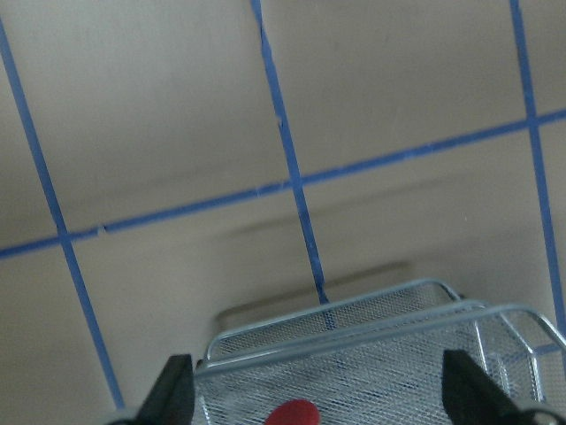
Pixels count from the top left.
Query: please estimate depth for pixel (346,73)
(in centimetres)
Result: Approx. 39.3 centimetres
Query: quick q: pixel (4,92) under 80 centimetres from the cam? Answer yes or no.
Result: Yes
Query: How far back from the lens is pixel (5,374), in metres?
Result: Approx. 0.428 metres
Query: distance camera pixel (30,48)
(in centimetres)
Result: Approx. 38.4 centimetres
